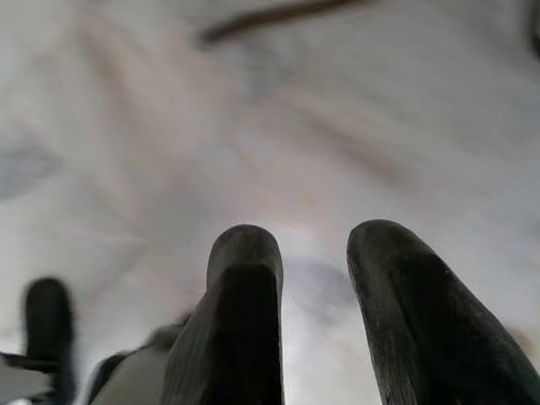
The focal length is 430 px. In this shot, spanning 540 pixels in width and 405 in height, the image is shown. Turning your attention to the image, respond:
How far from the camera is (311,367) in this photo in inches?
25.08

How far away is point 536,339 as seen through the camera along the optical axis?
705 mm

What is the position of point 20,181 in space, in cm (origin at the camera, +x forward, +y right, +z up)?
(62.1, -36.7, 3.1)

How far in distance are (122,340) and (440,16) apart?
819 mm

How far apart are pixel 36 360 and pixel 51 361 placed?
0.98 inches

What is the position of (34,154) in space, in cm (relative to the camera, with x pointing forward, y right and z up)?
(62.8, -34.9, 7.1)

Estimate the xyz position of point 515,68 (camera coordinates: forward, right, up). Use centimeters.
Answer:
(85.6, 47.5, 25.8)

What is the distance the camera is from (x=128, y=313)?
24.44 inches

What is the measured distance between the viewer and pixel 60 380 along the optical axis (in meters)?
0.565

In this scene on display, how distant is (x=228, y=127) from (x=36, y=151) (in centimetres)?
28.7

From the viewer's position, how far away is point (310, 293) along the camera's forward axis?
653 millimetres

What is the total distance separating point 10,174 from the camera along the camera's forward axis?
24.45 inches

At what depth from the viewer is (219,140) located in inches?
26.16

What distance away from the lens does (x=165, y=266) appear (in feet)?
2.077

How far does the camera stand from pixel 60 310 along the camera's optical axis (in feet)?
1.922

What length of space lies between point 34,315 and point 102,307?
0.089m
